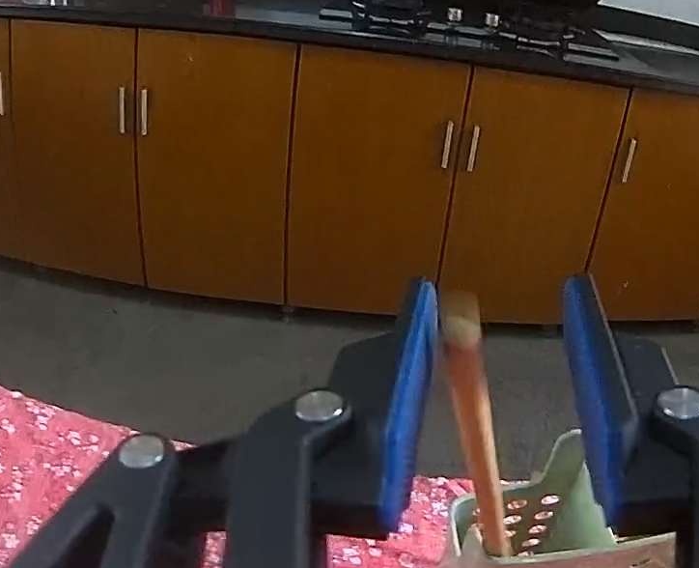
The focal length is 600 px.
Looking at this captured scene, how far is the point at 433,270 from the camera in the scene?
57.50 inches

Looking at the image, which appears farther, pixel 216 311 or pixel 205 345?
pixel 216 311

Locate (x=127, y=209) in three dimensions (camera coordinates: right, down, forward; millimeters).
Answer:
(-560, -157, 1412)

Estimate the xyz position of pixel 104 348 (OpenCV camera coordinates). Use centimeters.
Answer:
(-61.2, 18.2, 139.0)

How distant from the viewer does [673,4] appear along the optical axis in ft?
5.050

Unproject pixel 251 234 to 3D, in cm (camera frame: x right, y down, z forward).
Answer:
(-23.8, -11.2, 142.8)

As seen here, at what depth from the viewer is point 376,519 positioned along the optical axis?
0.239 feet

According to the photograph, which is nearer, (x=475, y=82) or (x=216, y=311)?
(x=475, y=82)

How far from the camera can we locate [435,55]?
1174mm

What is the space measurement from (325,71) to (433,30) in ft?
0.878

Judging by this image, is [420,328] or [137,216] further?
[137,216]

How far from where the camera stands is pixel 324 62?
3.923ft

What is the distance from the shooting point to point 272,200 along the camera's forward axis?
4.509ft

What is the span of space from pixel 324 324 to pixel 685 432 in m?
1.518

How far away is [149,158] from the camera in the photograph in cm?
133.5

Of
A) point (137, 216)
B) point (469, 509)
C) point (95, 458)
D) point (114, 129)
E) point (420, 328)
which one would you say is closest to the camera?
point (420, 328)

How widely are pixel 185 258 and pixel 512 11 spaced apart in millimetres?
1039

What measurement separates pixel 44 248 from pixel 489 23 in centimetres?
132.4

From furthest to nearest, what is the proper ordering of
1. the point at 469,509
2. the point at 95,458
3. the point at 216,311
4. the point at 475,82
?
1. the point at 216,311
2. the point at 475,82
3. the point at 95,458
4. the point at 469,509

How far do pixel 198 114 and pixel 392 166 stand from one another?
458mm

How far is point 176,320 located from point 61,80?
2.149 feet

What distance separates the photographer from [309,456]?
78 millimetres

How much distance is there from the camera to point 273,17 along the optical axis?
1213mm
